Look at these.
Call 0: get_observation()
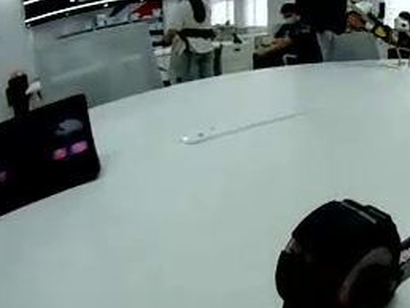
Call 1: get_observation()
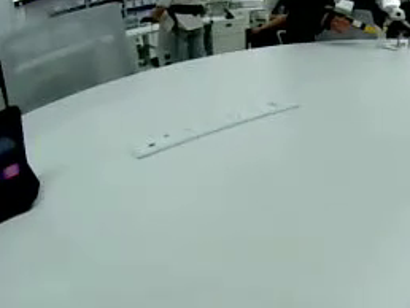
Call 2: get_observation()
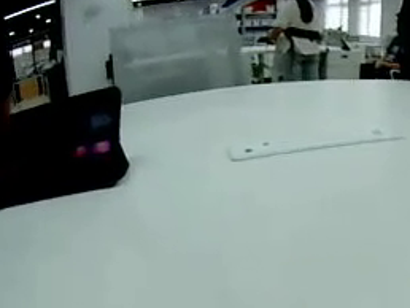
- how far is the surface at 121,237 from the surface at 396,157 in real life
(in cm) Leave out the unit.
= 39.1
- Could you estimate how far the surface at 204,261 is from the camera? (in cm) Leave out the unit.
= 28.2
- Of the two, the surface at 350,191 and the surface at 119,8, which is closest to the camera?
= surface at 350,191
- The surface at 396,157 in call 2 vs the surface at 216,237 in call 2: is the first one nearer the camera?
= No.
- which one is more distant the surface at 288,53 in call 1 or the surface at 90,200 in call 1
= surface at 288,53 in call 1
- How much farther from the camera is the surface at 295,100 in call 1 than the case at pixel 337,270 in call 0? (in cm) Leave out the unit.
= 47.7
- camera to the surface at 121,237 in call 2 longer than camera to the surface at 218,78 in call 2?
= No.
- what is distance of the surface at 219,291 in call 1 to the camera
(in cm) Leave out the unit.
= 24.9
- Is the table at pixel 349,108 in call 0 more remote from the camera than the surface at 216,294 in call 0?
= Yes.
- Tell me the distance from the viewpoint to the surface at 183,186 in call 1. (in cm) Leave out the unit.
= 40.1
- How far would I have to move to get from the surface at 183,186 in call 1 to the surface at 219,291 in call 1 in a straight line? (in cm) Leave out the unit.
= 17.0
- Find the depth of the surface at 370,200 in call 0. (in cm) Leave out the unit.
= 34.5
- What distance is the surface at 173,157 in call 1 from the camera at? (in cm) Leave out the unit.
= 47.5
